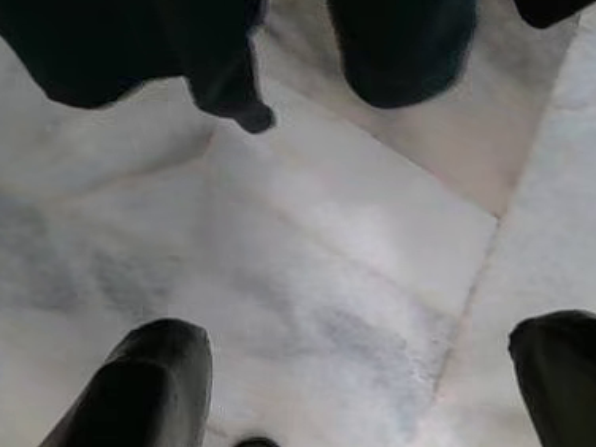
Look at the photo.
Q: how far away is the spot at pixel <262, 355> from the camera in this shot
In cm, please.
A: 64.9 centimeters
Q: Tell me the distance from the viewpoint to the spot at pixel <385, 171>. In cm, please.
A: 67.7 centimeters
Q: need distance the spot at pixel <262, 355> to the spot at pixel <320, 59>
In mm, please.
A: 317 millimeters
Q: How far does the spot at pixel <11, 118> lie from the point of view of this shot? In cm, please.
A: 67.4 centimeters
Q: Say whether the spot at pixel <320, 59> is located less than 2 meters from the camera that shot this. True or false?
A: true
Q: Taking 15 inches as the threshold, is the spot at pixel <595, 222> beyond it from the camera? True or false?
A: true
